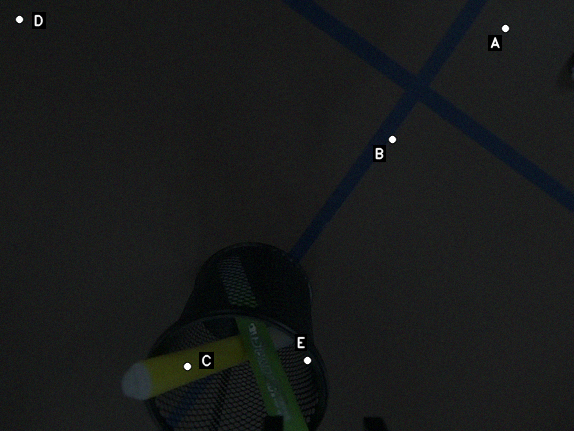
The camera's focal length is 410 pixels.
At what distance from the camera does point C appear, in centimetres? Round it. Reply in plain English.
Its depth is about 20 centimetres.
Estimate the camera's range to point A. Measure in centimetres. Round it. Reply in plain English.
Roughly 24 centimetres from the viewpoint.
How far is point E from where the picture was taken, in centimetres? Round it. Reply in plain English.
Around 24 centimetres.
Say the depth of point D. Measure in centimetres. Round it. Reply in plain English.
I'd estimate 24 centimetres.
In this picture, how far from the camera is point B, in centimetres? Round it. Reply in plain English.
About 26 centimetres.
